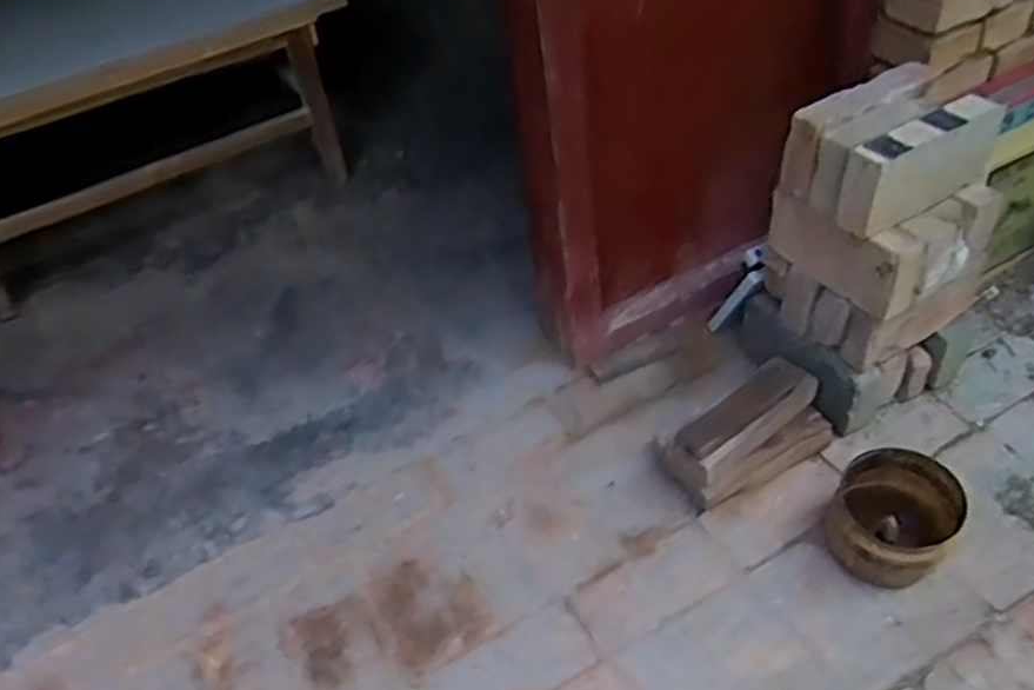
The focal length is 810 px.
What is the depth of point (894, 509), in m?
1.045
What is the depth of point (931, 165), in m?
1.029
